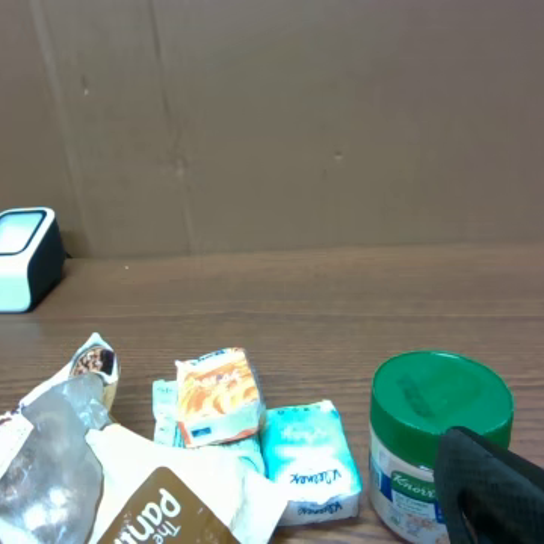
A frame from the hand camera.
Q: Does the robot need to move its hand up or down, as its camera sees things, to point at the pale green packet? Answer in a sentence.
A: Head down to aim at the pale green packet.
